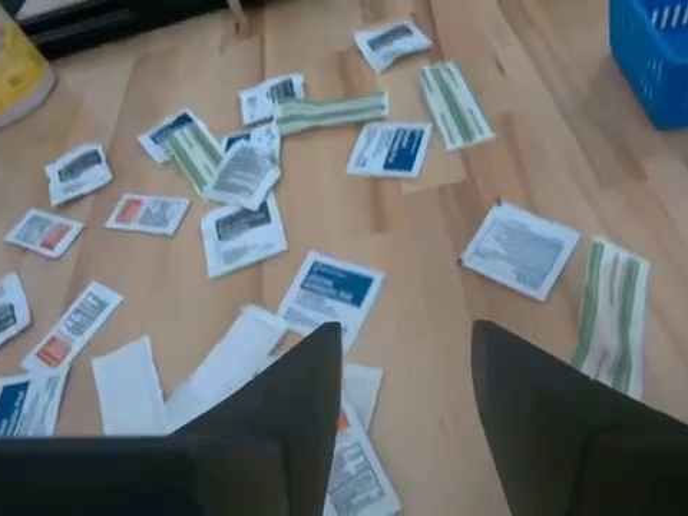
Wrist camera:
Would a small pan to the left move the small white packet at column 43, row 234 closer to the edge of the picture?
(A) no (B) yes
(A) no

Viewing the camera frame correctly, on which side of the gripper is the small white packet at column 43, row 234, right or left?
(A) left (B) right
(A) left

